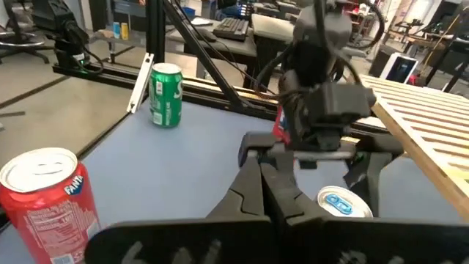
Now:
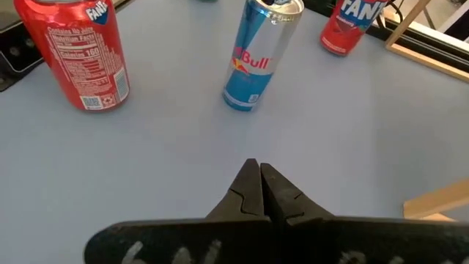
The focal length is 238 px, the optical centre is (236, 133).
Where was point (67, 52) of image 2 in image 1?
[42, 225]
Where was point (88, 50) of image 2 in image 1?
[63, 218]
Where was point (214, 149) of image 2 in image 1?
out of view
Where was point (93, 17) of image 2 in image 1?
[70, 192]
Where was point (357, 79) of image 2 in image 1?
[309, 173]
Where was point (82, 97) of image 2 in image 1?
[52, 258]
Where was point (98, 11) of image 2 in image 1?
[74, 185]
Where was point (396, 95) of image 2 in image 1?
hidden
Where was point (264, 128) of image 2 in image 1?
hidden
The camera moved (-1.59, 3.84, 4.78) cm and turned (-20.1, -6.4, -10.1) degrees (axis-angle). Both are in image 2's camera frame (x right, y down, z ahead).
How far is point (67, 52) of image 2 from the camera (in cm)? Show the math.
In image 1: (42, 225)
Lens distortion: small
With the camera's turn undone = (42, 225) rotated by (20.1, 6.4, 10.1) degrees = (85, 106)
Shift in y = 106 − 52 = 54 px
Pixels from centre = 106 − 133 = -27 px
Depth = (focal length × move down − pixels from centre × move ahead) ÷ shift = (238 × 3.84 − (-27) × 4.78) ÷ 54 = (913.92 − (-129.06)) ÷ 54 = 1042.98 ÷ 54 = 19.3 cm
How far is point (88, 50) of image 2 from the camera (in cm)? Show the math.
In image 1: (63, 218)
Lens distortion: small
With the camera's turn undone = (63, 218) rotated by (20.1, 6.4, 10.1) degrees = (102, 103)
Shift in y = 103 − 50 = 53 px
Pixels from centre = 103 − 133 = -30 px
Depth = (focal length × move down − pixels from centre × move ahead) ÷ shift = (238 × 3.84 − (-30) × 4.78) ÷ 53 = (913.92 − (-143.4)) ÷ 53 = 1057.32 ÷ 53 = 19.9 cm
